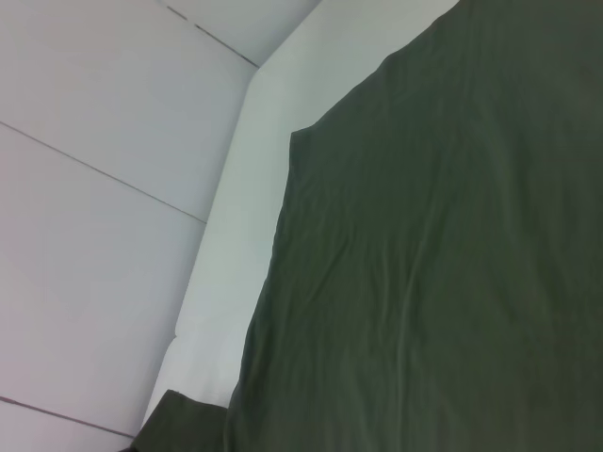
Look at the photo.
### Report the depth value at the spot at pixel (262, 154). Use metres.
about 0.947 metres

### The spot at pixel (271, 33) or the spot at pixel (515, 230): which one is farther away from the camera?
the spot at pixel (271, 33)

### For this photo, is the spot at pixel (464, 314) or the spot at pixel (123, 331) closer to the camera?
the spot at pixel (464, 314)

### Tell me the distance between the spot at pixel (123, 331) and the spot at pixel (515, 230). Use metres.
about 0.707 metres

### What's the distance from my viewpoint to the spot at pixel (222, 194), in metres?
about 1.036 metres

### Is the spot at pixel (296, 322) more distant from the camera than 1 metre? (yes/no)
no

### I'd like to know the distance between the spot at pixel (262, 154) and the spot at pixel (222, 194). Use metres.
about 0.133 metres

